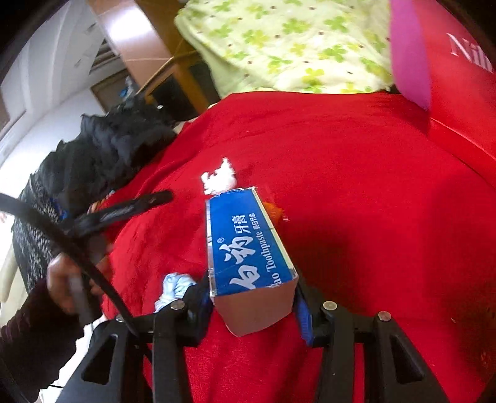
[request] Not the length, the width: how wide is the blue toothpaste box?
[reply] ~4.3 centimetres.
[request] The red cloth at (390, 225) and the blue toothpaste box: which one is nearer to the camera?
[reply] The blue toothpaste box.
